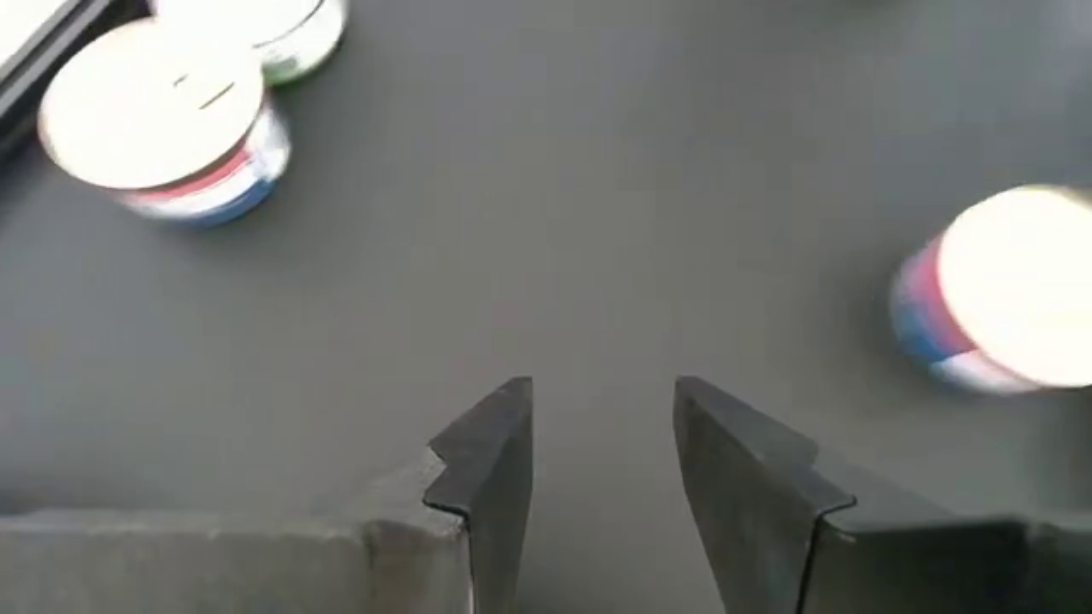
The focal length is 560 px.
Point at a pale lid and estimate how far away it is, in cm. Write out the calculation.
Position in the image: (154, 96)
Endpoints: (53, 79), (240, 137)
Size in pixels = √((240 - 53)² + (137 - 79)²) = 196 px
Physical size ≈ 8.6 cm
Depth = focal length × physical size / size in pixels = 560 × 8.6 / 196 = 24.6 cm
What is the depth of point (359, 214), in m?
0.275
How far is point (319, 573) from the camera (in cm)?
3.5
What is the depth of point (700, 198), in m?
0.290
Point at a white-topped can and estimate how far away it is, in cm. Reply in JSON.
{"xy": [290, 28], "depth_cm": 27.2}
